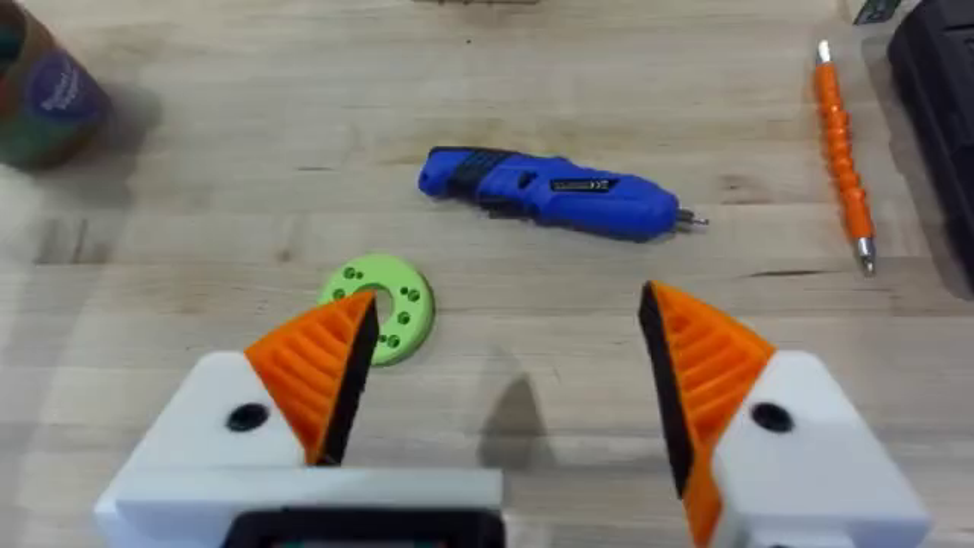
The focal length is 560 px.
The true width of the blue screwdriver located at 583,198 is 5 centimetres.
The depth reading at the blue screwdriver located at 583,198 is 42 centimetres.
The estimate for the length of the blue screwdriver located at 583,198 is 22 centimetres.
